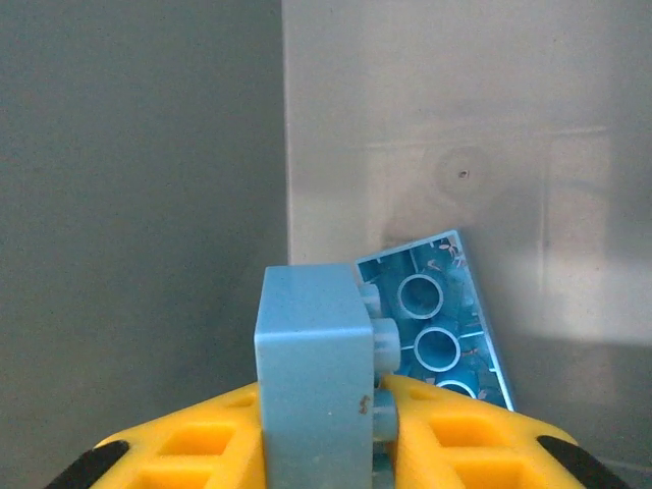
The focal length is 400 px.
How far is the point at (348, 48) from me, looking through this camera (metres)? Approximately 0.138 m
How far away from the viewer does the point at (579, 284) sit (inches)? Approximately 4.7 in
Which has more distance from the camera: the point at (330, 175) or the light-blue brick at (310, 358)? The point at (330, 175)
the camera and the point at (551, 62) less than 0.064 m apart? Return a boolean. False
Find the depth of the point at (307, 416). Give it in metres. Approximately 0.066 m
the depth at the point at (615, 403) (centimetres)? Approximately 11.9 cm
